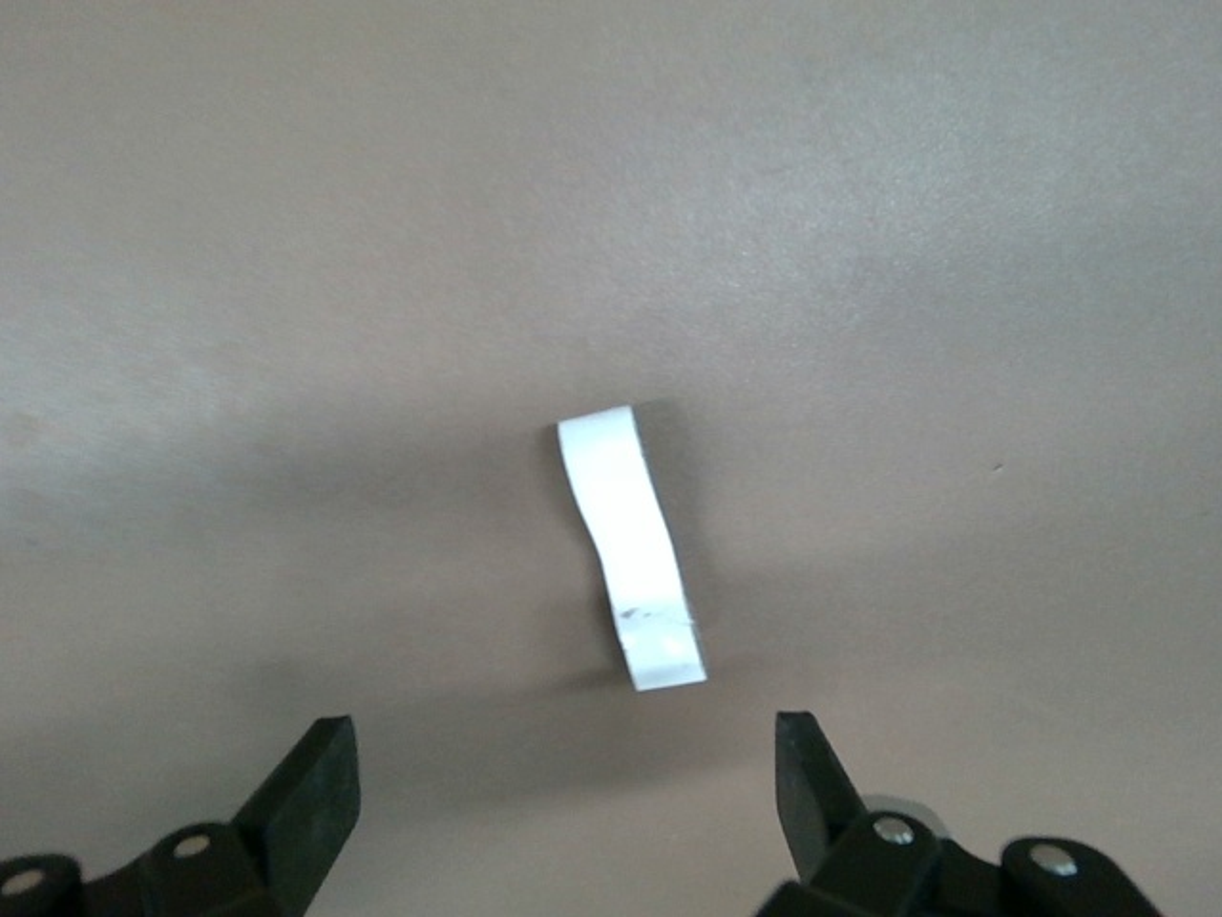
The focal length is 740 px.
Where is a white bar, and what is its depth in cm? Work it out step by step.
Pixel: (631, 554)
Edges: (591, 416), (673, 686)
Size in pixels = sqrt((673 - 591)**2 + (686 - 416)**2) = 282 px
Physical size ~ 7.2 cm
Distance = focal length * physical size / size in pixels = 740 * 7.2 / 282 = 18.9 cm
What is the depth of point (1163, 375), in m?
0.188
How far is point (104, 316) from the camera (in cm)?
18.4
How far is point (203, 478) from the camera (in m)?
0.190
